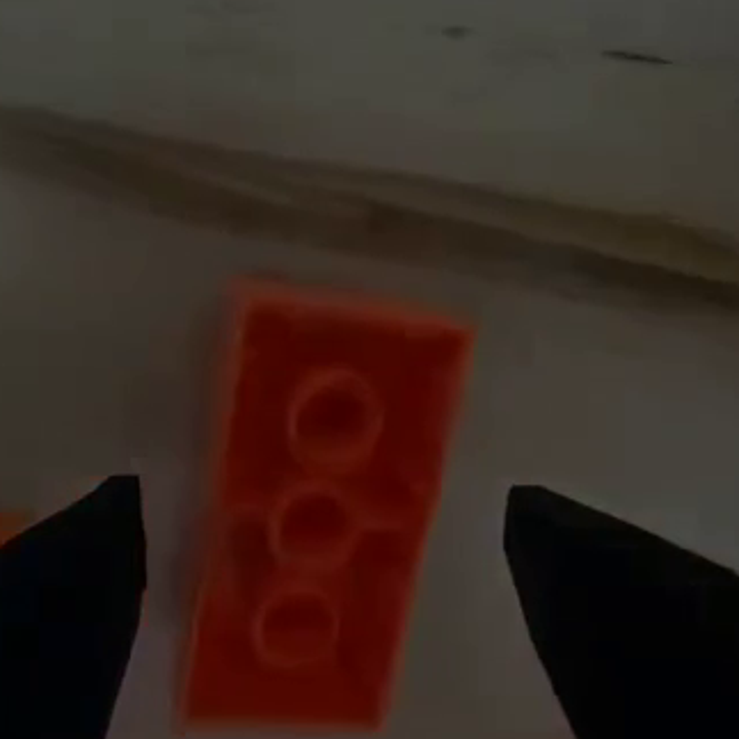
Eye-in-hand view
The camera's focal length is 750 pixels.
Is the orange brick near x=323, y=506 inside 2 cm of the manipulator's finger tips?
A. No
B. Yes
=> B.
